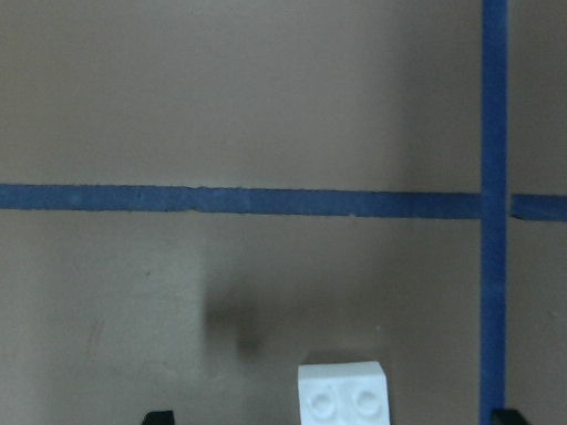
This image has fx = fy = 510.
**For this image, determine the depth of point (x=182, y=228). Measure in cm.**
19.9 centimeters

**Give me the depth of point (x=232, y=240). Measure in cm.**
19.8 centimeters

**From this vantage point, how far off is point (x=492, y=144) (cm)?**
19.3 centimeters

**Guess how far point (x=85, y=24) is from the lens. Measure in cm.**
20.2 centimeters

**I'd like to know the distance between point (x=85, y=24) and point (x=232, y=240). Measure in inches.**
4.0 inches

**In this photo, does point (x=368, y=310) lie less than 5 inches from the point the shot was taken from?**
nope

